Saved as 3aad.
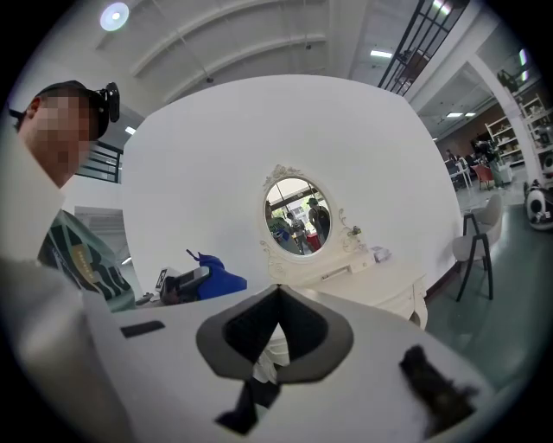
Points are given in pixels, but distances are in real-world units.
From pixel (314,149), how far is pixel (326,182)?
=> about 25.4 cm
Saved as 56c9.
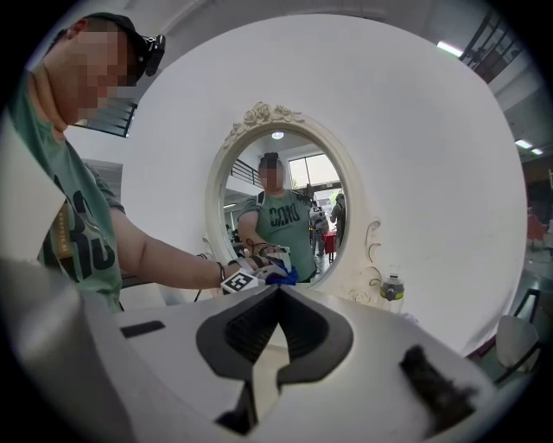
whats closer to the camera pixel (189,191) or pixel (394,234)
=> pixel (394,234)
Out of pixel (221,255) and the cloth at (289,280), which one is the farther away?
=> pixel (221,255)
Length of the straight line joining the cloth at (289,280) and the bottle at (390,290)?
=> about 27.0 cm
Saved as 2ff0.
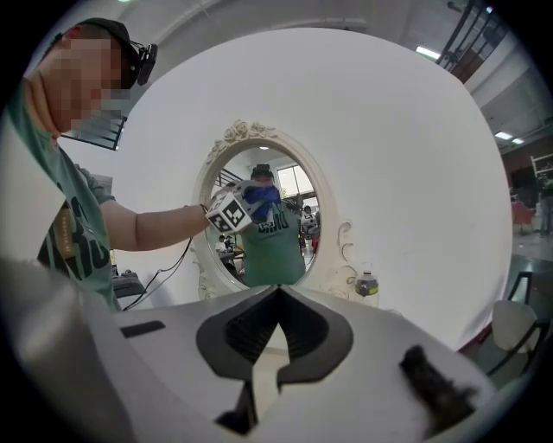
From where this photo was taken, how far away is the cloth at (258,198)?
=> about 39.4 cm
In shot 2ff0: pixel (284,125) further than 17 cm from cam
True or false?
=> true
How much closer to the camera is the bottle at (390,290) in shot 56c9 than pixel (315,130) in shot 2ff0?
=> 13.4 cm
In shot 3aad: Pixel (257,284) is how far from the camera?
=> about 86.4 cm
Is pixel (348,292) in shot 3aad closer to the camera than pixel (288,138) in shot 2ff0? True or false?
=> false
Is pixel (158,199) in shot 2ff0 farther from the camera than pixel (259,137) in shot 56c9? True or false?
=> true
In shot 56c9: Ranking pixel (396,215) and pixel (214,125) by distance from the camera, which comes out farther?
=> pixel (214,125)
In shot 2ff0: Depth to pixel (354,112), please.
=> about 33.0 cm
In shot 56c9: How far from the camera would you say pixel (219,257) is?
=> about 45.7 cm
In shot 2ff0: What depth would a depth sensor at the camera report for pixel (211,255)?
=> about 47.5 cm
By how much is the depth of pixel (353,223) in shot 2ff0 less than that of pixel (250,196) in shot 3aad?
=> 52.0 cm
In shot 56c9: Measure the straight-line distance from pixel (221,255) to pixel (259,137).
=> about 45.0 cm
